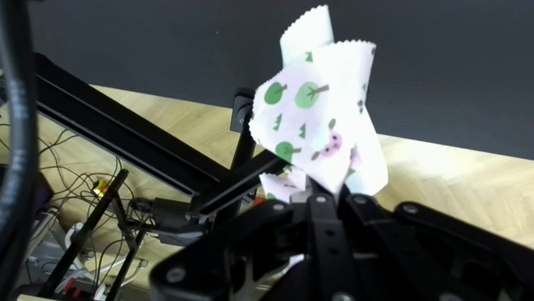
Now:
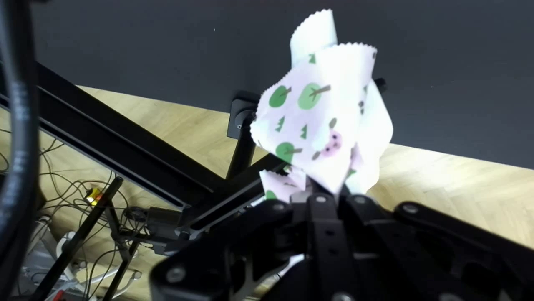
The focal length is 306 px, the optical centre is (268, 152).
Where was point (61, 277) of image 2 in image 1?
[71, 267]
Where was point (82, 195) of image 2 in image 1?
[89, 187]
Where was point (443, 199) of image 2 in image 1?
[441, 187]
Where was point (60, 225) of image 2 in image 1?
[68, 217]
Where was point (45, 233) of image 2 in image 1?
[54, 224]
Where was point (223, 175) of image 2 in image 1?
[227, 166]
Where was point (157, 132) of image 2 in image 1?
[161, 125]
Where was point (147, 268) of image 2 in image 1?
[153, 257]
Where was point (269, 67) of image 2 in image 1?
[267, 65]
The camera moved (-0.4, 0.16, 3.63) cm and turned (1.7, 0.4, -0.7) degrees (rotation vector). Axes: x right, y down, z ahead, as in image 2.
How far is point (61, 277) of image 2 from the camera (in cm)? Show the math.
Same point in image 1: (71, 267)
Lens distortion: small
With the camera's turn undone = (71, 267) rotated by (-1.7, -0.4, 0.7) degrees = (64, 276)
Shift in x = 64 - 61 = 3 px, too small to triangulate
Estimated depth ≈ 211.4 cm
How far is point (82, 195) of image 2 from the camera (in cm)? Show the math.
Same point in image 1: (89, 187)
Lens distortion: small
With the camera's turn undone = (89, 187) rotated by (-1.7, -0.4, 0.7) degrees = (85, 194)
Shift in x = 85 - 82 = 3 px, too small to triangulate
Estimated depth ≈ 201.2 cm
